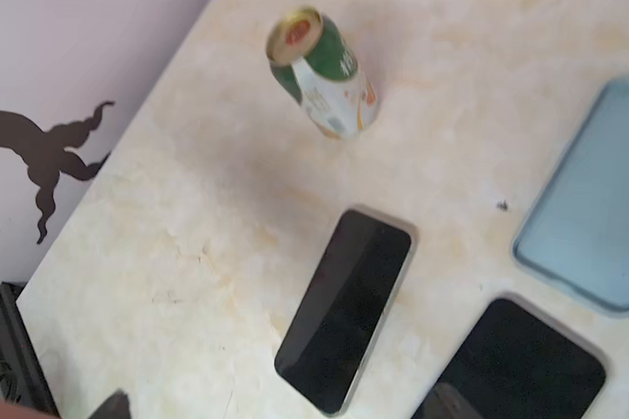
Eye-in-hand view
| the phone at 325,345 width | 6.9 cm |
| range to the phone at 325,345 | 33.5 cm |
